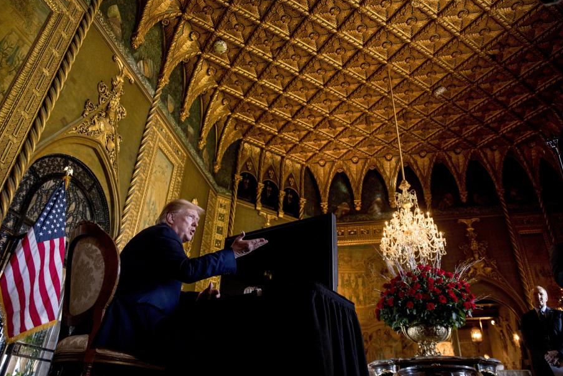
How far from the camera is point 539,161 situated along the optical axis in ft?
34.9

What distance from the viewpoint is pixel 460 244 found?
10478 millimetres

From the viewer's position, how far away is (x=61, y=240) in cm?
428

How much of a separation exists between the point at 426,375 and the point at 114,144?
517 cm

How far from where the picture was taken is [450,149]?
11.3m

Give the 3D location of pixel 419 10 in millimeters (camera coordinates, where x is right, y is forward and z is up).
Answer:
(2716, 7585, 3480)

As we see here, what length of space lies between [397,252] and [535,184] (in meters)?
5.04

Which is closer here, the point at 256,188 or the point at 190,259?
the point at 190,259

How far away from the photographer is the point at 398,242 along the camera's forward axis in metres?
7.68

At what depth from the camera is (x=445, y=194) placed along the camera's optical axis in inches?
444

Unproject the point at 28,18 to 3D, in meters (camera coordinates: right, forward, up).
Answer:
(-2.84, 4.36, 1.90)

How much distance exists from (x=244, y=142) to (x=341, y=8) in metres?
4.71

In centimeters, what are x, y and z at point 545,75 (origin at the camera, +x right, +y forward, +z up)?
(605, 880, 259)

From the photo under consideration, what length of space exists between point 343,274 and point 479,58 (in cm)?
624

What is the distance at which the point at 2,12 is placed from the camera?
3.99 m

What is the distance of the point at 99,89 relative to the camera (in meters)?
5.61

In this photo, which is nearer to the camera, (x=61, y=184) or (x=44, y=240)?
(x=44, y=240)

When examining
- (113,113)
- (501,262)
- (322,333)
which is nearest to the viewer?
(322,333)

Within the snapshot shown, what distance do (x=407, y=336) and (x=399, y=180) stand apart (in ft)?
26.4

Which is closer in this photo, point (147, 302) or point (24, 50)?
point (147, 302)

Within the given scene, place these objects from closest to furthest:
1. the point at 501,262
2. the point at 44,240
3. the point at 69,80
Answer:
the point at 44,240 < the point at 69,80 < the point at 501,262

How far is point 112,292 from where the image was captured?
1.68 metres

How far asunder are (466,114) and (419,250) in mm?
4749
